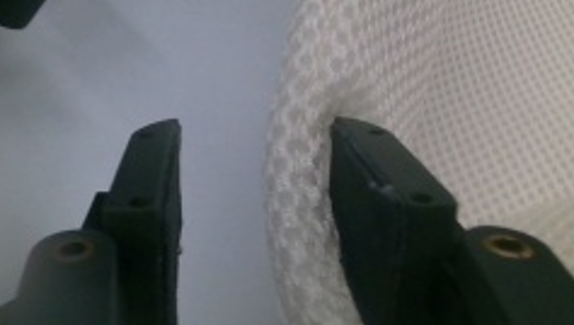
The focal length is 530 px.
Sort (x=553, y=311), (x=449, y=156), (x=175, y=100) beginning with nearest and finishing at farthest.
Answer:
(x=553, y=311), (x=449, y=156), (x=175, y=100)

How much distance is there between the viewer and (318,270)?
3.66 inches

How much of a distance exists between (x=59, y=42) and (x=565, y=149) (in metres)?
0.22

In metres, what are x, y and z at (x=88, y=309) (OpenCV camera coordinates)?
(-0.023, 0.017, 0.059)

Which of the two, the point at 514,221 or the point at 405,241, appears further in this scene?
the point at 514,221

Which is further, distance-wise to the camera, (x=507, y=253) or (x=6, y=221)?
(x=6, y=221)

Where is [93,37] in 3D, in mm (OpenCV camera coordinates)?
(-99, -63, 254)

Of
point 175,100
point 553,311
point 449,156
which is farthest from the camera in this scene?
point 175,100

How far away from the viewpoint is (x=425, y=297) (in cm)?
7.8

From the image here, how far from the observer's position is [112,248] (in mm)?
70

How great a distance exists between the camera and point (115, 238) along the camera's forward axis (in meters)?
0.07

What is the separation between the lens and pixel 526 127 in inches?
7.26

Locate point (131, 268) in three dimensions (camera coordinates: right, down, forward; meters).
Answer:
(-0.023, 0.015, 0.075)

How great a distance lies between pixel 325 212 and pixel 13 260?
0.15 m

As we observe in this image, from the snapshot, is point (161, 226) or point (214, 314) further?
point (214, 314)

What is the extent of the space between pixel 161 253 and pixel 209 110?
157mm

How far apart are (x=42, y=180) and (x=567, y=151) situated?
0.19m

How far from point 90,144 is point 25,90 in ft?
0.17

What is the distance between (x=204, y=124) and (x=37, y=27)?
0.12 metres

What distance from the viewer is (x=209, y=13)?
0.26m

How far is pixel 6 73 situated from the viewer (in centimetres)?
24.0

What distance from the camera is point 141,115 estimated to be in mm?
226

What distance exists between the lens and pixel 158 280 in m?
0.08
